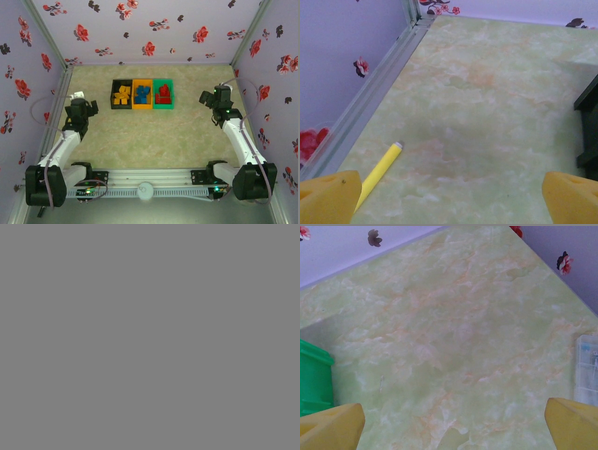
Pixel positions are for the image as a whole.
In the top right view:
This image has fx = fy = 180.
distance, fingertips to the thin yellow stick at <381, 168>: 17.3 centimetres.
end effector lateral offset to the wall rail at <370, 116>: Left by 13.9 centimetres.
